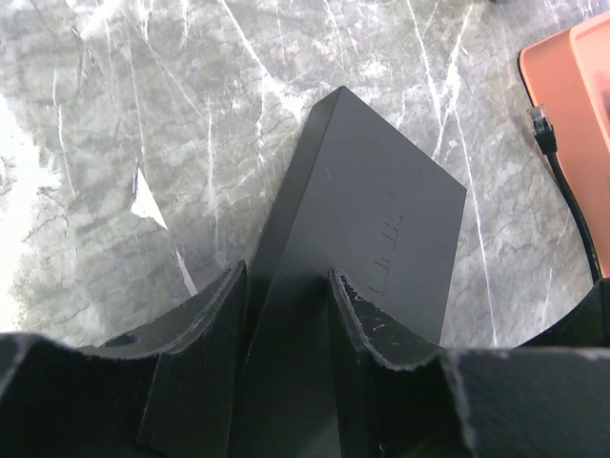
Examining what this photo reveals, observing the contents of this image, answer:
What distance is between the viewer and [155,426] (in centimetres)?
6.2

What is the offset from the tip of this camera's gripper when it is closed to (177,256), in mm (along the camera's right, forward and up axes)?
(-46, 4, 8)

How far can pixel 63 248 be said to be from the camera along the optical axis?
0.134 meters

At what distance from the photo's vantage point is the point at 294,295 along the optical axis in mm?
137

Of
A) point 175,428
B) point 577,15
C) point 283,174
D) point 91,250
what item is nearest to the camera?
point 175,428

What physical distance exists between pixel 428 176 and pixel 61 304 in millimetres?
168

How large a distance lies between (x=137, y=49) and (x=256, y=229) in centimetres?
9.3

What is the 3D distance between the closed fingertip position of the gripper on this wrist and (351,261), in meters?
0.026

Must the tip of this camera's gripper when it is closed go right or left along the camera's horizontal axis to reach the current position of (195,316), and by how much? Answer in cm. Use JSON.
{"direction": "left", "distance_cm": 2.1}

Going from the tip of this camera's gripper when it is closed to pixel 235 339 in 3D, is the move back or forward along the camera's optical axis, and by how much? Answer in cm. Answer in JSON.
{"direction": "back", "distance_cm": 2.9}

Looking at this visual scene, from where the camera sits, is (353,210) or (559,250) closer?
(353,210)

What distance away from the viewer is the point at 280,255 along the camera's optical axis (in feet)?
0.449

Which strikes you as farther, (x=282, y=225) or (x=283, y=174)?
(x=283, y=174)

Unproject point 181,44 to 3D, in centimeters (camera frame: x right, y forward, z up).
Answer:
(-5.6, 17.0, 8.6)

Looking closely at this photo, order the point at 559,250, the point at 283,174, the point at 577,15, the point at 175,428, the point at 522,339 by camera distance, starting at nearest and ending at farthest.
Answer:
the point at 175,428 → the point at 283,174 → the point at 522,339 → the point at 559,250 → the point at 577,15

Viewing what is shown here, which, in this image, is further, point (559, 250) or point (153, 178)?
point (559, 250)

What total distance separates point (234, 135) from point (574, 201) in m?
0.302

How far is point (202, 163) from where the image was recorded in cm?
16.5

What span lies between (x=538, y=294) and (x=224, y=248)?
0.244 meters

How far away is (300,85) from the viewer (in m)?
0.200

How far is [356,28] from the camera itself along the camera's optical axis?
22.8 centimetres

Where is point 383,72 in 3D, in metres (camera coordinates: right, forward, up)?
(0.050, 0.233, 0.099)

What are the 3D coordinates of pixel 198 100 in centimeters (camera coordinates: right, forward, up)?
(-4.8, 16.9, 6.0)

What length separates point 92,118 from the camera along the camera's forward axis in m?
0.146

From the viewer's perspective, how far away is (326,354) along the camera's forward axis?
0.141m

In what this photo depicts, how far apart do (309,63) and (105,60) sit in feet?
0.336
